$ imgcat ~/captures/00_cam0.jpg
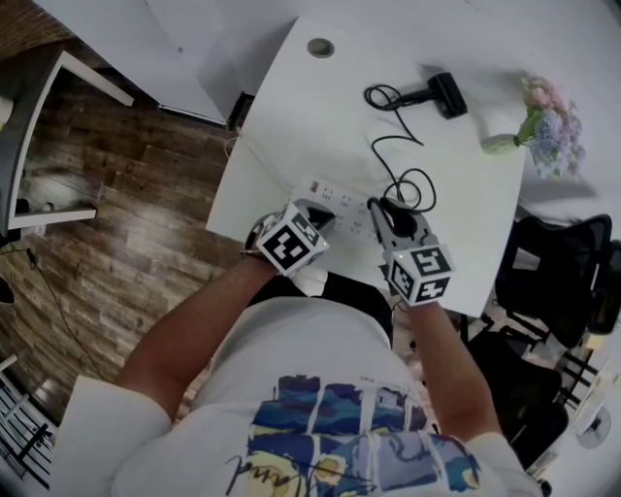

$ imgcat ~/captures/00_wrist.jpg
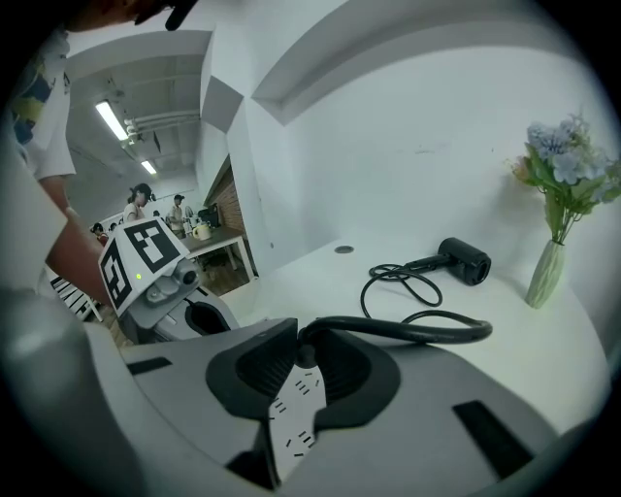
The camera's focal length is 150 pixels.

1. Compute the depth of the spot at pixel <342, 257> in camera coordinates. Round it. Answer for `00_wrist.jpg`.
about 46 centimeters
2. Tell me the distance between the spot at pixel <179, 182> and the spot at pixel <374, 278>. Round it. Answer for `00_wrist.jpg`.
about 642 centimeters
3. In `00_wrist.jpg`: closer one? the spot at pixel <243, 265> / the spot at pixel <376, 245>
the spot at pixel <376, 245>
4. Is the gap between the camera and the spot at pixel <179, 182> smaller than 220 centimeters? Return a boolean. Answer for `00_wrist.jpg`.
false
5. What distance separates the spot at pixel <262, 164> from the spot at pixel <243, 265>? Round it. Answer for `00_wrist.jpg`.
about 218 centimeters
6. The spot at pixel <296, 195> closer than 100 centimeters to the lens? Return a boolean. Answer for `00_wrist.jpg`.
true
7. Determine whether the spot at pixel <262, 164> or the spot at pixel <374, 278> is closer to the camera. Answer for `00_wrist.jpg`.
the spot at pixel <374, 278>
